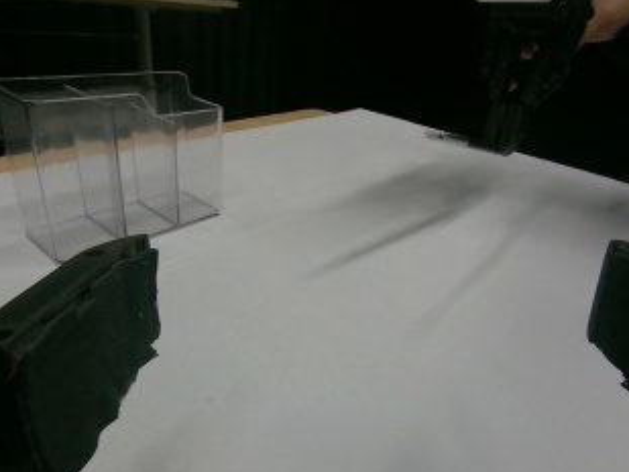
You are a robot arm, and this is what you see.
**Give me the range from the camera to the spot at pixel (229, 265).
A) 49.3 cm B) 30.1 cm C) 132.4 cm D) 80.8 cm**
B

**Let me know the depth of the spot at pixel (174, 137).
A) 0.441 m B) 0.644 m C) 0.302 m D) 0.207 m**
C

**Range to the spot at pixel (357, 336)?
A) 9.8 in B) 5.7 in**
A

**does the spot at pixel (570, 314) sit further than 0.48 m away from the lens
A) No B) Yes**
A

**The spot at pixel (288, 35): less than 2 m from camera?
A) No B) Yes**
B

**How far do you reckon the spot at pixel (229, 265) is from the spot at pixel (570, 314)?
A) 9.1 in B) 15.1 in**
A

